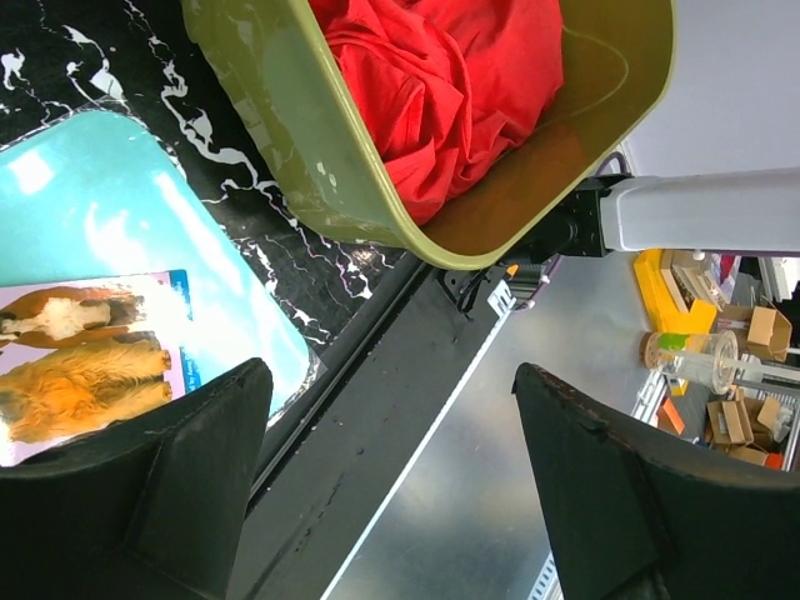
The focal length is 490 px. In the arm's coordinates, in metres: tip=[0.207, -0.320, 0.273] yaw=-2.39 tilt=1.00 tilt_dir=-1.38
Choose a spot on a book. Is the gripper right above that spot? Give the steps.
Book: at (93, 355)
Spot straight below the gripper: (170, 308)
Offset right in the picture ≈ -0.049 m
Offset up in the picture ≈ -0.030 m
Picture right, in the arm's axes = (cos(yaw), sin(yaw)) = (cos(-2.39), sin(-2.39)) = (-0.731, -0.683)
Picture up, in the arm's axes = (-sin(yaw), cos(yaw)) = (0.683, -0.731)
Move = offset right × picture right + offset up × picture up = -0.049 × (-0.731, -0.683) + (-0.030) × (0.683, -0.731) = (0.015, 0.055) m
Goal = tip + move = (0.207, -0.320) + (0.015, 0.055) = (0.222, -0.265) m
Distance to move = √(0.015² + 0.055²) = 0.057 m
Lined up (within 0.02 m)? 0.057 ≥ 0.02, so no
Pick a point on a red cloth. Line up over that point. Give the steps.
Red cloth: at (451, 80)
Spot straight below the gripper: (170, 308)
Offset right in the picture ≈ 0.175 m
Offset up in the picture ≈ 0.172 m
Picture right, in the arm's axes = (cos(yaw), sin(yaw)) = (cos(-2.39), sin(-2.39)) = (-0.731, -0.683)
Picture up, in the arm's axes = (-sin(yaw), cos(yaw)) = (0.683, -0.731)
Move = offset right × picture right + offset up × picture up = 0.175 × (-0.731, -0.683) + 0.172 × (0.683, -0.731) = (-0.010, -0.245) m
Goal = tip + move = (0.207, -0.320) + (-0.010, -0.245) = (0.197, -0.565) m
Distance to move = √((-0.010)² + (-0.245)²) = 0.245 m
Lined up before moving (within 0.02 m)? 0.245 ≥ 0.02, so no
